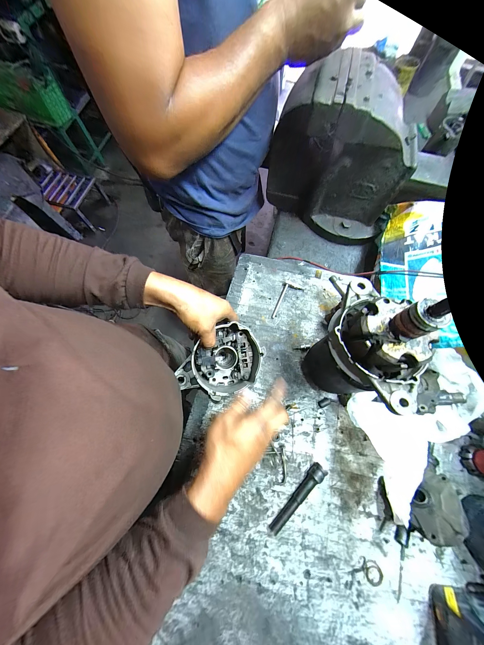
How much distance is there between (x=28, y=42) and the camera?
1.163 meters

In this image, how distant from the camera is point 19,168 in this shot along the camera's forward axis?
1.137 meters

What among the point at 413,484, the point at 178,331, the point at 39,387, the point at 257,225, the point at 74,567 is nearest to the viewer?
the point at 39,387

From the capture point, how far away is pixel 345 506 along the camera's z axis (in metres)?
0.356

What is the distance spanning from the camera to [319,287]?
19.93 inches

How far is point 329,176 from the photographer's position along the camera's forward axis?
474 millimetres

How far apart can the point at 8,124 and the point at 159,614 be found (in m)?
2.272

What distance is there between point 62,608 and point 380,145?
76.5 centimetres

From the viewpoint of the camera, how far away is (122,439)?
0.201 meters

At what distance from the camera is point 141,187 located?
5.528 feet

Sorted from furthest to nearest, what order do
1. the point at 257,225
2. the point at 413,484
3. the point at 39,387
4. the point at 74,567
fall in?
1. the point at 257,225
2. the point at 413,484
3. the point at 74,567
4. the point at 39,387

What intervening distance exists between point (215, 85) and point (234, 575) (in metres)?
0.716

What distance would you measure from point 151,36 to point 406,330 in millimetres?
412

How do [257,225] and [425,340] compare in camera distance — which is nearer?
[425,340]

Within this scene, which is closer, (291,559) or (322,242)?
(291,559)

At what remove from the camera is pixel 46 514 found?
0.502 feet

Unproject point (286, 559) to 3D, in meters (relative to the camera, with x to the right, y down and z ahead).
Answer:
(0.071, 0.377, 0.332)

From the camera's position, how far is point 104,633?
0.587ft

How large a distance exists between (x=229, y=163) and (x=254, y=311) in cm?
31.4

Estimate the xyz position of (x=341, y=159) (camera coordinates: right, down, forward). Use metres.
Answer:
(0.210, -0.345, 0.442)

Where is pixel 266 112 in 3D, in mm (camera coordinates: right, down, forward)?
(47, -404, 401)

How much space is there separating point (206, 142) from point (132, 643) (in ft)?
1.916

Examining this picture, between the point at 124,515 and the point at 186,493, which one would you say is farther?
the point at 186,493
